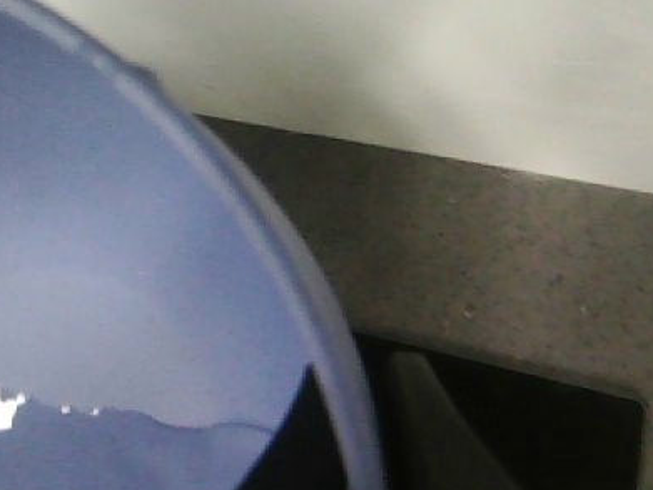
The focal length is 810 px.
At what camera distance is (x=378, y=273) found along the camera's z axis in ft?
1.322

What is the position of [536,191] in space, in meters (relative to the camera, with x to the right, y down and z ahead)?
(0.108, -0.027, 0.412)

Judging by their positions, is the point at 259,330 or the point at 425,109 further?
the point at 425,109

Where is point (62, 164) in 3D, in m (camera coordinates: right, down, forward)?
(-0.051, -0.016, 0.162)

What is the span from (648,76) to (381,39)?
12.1cm

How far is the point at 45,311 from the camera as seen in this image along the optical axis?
0.579 feet

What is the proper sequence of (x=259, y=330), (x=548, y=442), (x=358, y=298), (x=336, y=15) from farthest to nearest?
(x=358, y=298)
(x=336, y=15)
(x=548, y=442)
(x=259, y=330)

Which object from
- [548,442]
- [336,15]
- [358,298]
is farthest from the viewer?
[358,298]

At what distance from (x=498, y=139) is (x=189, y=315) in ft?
0.938

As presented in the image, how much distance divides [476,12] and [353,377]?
0.889ft

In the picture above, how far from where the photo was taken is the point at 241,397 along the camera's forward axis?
15.6cm

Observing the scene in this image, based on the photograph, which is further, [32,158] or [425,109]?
[425,109]

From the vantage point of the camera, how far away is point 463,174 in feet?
1.393

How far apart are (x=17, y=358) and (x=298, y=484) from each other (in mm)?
114

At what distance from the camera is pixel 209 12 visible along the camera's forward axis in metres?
0.391

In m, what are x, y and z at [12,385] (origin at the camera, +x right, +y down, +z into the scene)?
(-0.066, 0.029, 0.179)

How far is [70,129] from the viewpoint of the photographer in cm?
15.4

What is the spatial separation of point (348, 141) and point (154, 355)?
0.291 metres

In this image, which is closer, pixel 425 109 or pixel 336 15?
pixel 336 15

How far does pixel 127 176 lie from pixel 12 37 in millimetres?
34

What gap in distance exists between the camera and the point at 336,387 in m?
0.104

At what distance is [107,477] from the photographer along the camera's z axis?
173 mm

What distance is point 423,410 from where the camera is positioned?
9.7 centimetres
